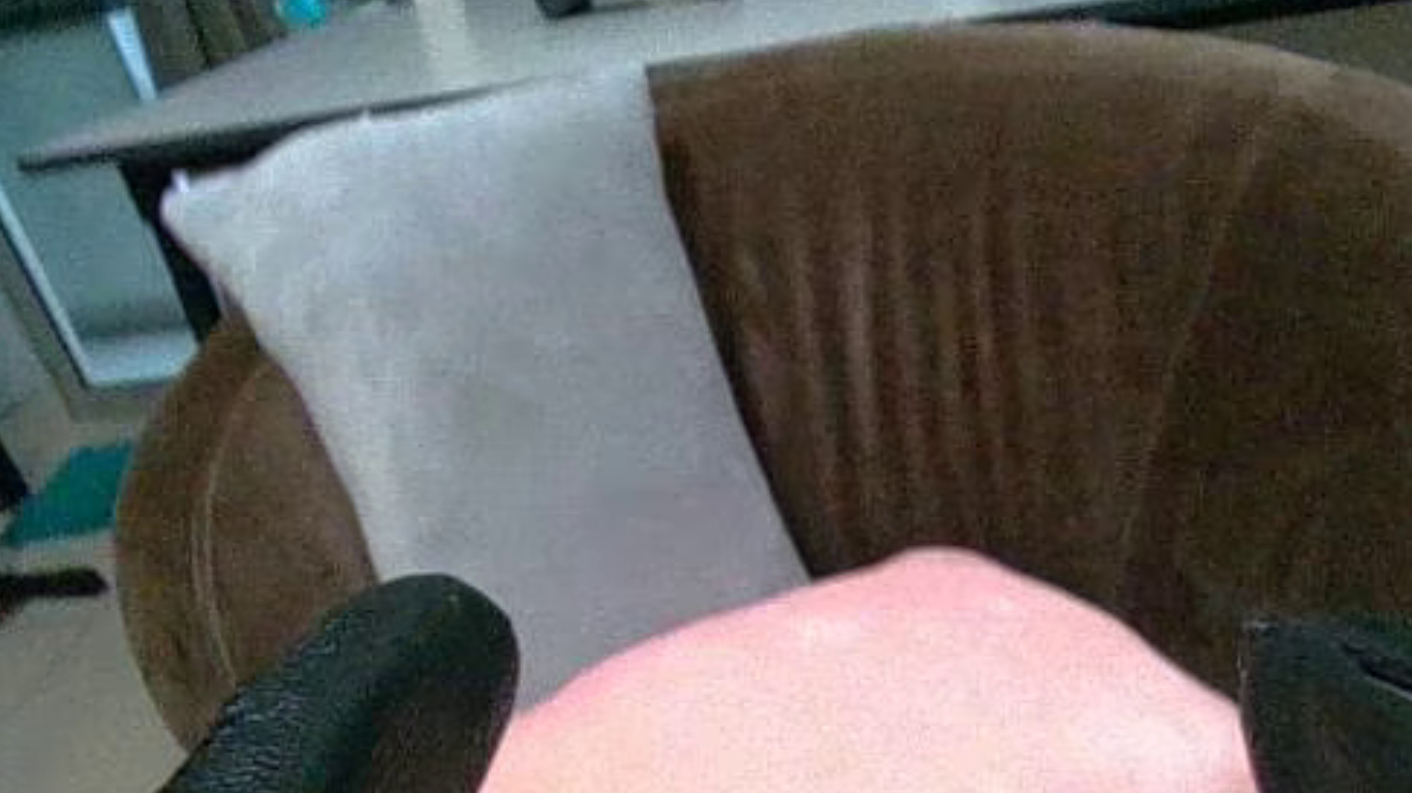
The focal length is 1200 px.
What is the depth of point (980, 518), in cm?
77.5
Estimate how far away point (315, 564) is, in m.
0.705
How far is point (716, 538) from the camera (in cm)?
69.6
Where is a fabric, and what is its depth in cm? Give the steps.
Location: (466, 286)
Opposite edges: (332, 455), (696, 294)
Size in pixels = √((696 − 332)² + (455 − 294)²) = 398 px
Real size ≈ 22.7 cm
Distance from the camera = focal length × real size / size in pixels = 1200 × 22.7 / 398 = 68.4 cm
